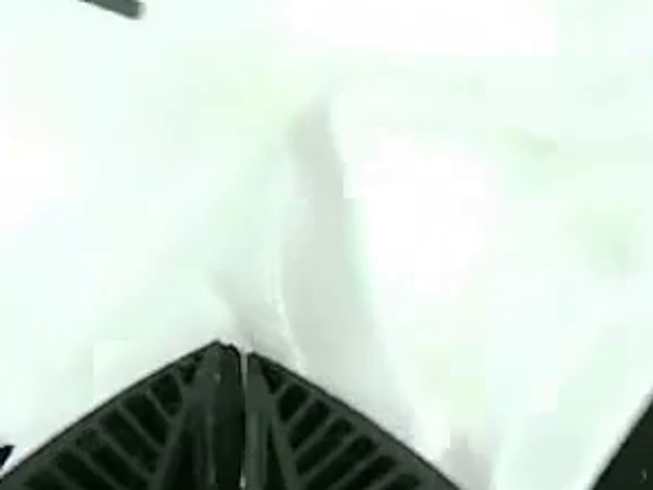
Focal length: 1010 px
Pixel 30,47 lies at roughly 15 centimetres from the camera.
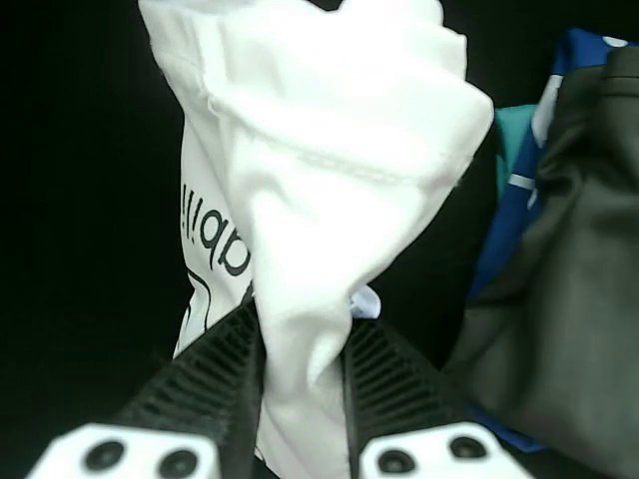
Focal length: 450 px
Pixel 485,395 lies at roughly 21 centimetres from the camera.
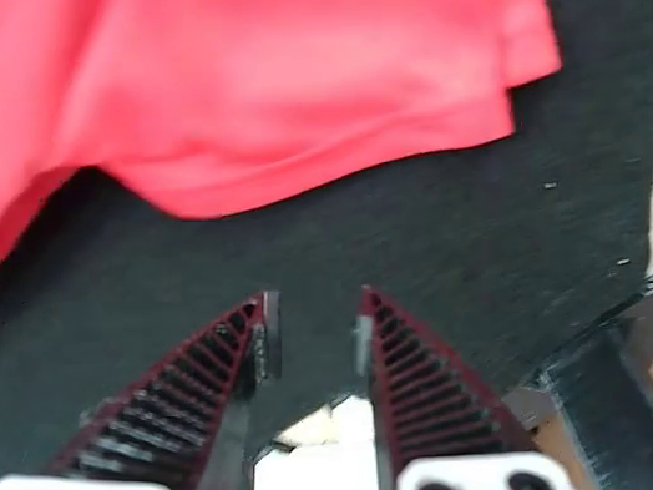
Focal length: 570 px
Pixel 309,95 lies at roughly 17 centimetres from the camera.
